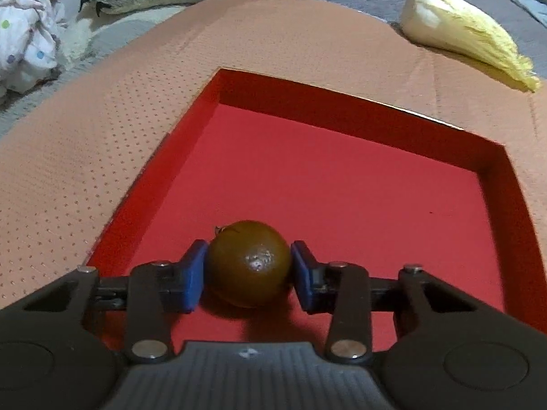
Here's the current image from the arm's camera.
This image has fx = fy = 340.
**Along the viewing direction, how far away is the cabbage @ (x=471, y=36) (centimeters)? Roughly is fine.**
34 centimeters

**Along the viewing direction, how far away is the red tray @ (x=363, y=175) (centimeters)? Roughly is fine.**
22 centimeters

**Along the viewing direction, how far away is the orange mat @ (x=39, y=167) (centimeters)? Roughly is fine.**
21 centimeters

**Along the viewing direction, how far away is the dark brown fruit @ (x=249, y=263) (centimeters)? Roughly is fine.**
13 centimeters

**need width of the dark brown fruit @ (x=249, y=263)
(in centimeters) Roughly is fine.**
3 centimeters

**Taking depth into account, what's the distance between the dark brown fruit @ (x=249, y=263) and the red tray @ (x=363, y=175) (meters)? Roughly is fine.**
0.13 meters

